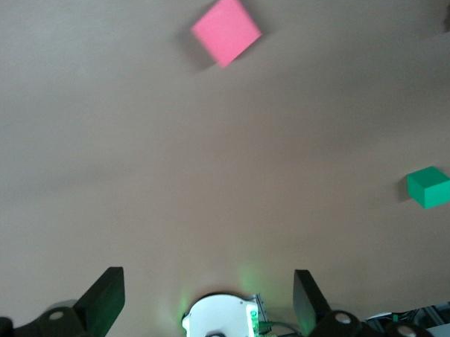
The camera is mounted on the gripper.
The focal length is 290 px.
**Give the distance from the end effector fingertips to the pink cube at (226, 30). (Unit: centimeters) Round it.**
30 cm from the fingertips.

